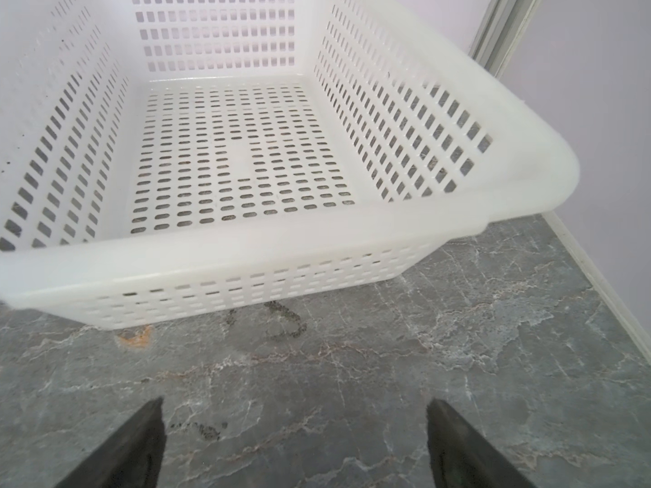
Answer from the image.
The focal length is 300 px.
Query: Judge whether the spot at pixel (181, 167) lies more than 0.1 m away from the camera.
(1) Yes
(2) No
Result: (1)
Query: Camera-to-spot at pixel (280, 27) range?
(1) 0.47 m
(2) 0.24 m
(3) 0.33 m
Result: (3)
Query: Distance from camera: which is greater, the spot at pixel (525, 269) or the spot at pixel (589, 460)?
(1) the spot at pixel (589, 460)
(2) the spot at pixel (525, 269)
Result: (2)
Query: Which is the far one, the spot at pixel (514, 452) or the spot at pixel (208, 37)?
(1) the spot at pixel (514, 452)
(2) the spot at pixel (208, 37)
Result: (2)
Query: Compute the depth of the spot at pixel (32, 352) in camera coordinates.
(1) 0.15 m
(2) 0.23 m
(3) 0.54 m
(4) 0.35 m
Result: (1)
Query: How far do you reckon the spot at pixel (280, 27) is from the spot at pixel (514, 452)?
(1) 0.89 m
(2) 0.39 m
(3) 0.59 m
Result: (2)
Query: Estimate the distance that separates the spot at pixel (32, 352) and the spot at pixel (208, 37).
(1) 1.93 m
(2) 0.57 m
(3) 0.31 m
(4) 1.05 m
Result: (3)
